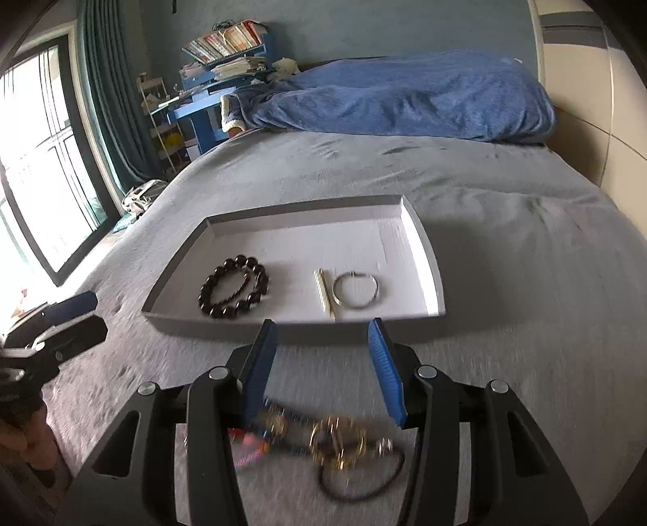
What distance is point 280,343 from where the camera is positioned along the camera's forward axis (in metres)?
0.207

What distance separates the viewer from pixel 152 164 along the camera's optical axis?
1.640 metres

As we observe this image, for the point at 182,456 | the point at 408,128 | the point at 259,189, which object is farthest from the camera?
the point at 408,128

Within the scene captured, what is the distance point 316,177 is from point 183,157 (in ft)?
6.673

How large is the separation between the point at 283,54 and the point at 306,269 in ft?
5.870

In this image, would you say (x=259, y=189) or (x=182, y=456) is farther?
(x=259, y=189)

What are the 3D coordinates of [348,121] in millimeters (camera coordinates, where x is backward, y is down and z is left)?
(-828, -545, -108)

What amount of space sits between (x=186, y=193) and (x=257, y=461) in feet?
1.984

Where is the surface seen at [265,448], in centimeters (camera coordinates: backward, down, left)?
(-13.9, 12.9, 3.9)

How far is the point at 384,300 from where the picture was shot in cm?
22.9

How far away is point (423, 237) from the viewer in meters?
0.240

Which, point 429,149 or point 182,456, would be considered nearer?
point 182,456

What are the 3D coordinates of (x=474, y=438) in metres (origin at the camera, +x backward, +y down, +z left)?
(-0.054, 0.056, -0.050)

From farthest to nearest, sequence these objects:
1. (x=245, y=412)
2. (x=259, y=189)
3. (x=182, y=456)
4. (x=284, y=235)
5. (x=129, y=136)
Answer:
(x=129, y=136), (x=259, y=189), (x=284, y=235), (x=182, y=456), (x=245, y=412)

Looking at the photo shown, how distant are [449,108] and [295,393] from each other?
976 mm

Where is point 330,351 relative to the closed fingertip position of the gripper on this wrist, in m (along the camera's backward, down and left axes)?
(-0.070, 0.035, -0.008)

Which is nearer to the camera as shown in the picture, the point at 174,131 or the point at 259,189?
the point at 259,189

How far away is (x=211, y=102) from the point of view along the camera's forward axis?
3.958ft

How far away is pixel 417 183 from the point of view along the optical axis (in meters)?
0.416

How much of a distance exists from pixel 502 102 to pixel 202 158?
3.451 ft

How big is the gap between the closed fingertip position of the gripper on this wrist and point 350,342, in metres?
0.074

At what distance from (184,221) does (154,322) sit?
0.287 m

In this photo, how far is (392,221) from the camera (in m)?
0.320

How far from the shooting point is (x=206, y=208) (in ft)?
1.537

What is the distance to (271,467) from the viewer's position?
12.9 cm

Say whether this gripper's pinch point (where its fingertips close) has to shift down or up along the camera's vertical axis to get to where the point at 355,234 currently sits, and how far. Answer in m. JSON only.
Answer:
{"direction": "up", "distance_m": 0.077}

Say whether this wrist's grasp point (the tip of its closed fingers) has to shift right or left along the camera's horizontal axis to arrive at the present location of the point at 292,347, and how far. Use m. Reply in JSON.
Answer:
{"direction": "left", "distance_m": 0.025}
